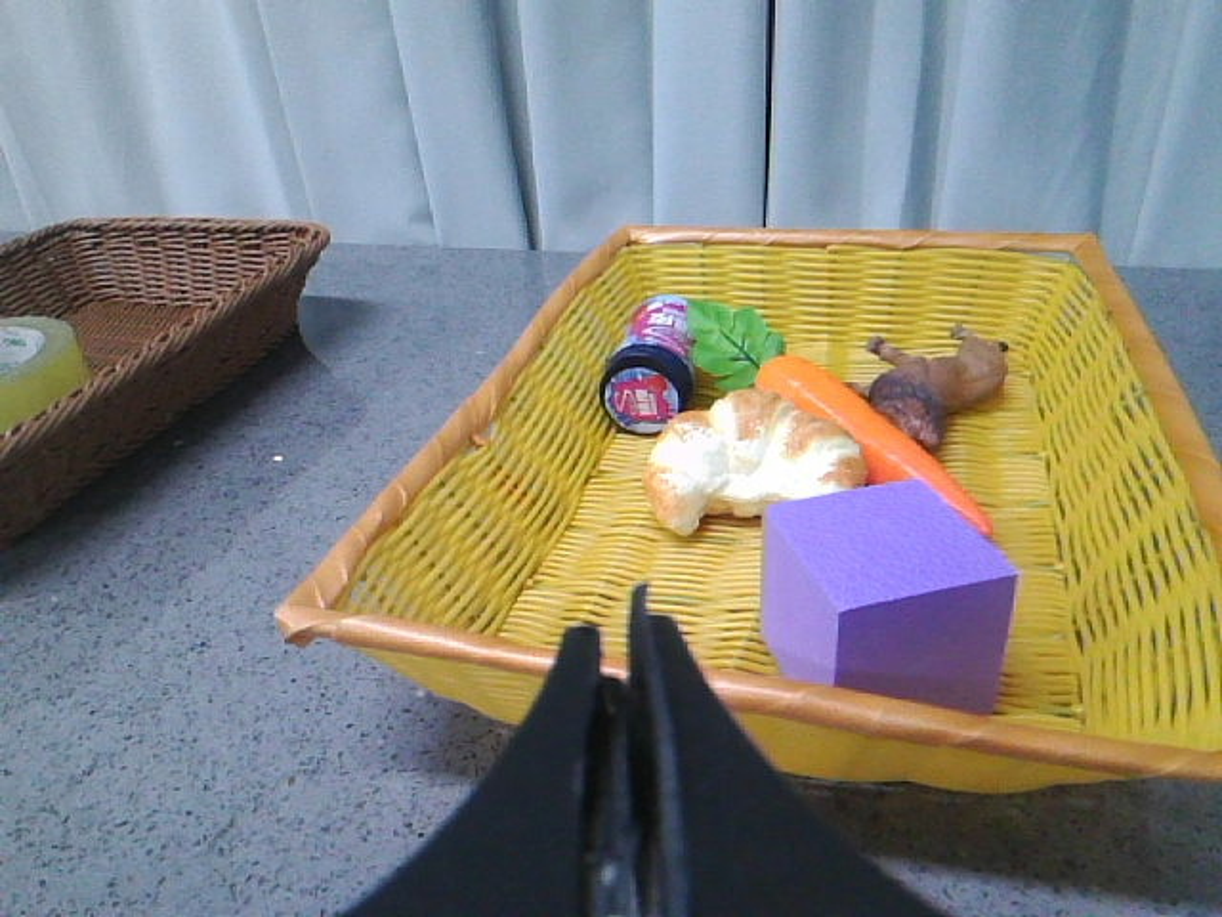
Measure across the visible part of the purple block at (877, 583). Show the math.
Actual span ≈ 8.0 cm
Edges: (763, 562), (1013, 609)
Apparent span = √((1013 − 763)² + (609 − 562)²) = 254 px
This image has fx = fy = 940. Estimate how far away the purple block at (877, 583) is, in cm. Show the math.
Depth = focal length × actual span ÷ apparent span = 940 × 8.0 ÷ 254 = 29.6 cm
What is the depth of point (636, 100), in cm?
72.2
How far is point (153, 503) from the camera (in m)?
0.490
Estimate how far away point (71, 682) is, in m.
0.381
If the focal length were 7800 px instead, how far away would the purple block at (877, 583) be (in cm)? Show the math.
Depth = focal length × actual span ÷ apparent span = 7800 × 8.0 ÷ 254 = 245.7 cm
